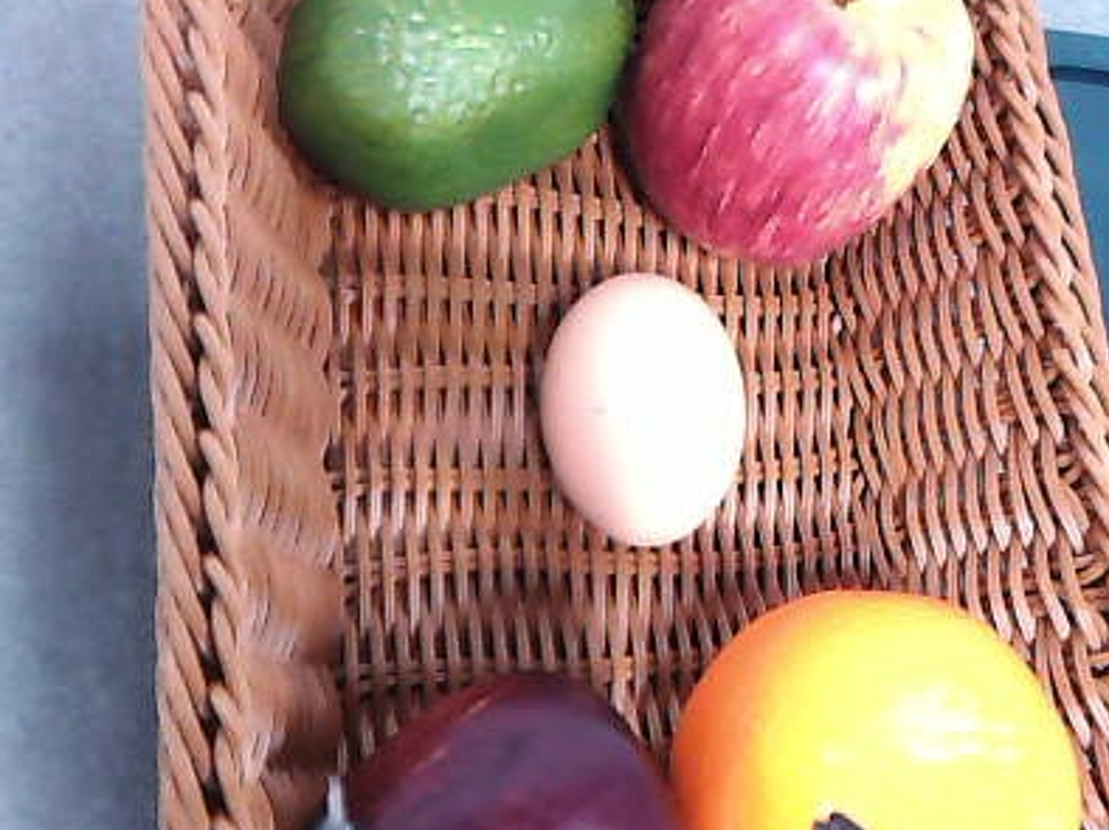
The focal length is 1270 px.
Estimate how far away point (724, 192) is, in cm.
27.9
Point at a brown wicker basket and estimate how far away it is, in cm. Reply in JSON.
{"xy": [372, 550], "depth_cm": 27.4}
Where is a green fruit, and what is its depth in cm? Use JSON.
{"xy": [460, 46], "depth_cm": 25.0}
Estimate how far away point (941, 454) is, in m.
0.300
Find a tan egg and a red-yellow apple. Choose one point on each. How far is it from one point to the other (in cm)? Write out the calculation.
Tan egg: pixel (640, 395), depth ~ 25.8 cm
Red-yellow apple: pixel (809, 43), depth ~ 25.6 cm
Gap in the image plane ~ 7.7 cm
Depth gap = 25.8 - 25.6 = 0.2 cm
Distance = sqrt(gap in the image plane**2 + depth gap**2) = sqrt(7.7**2 + 0.2**2) = 7.7 cm
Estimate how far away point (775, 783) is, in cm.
23.1
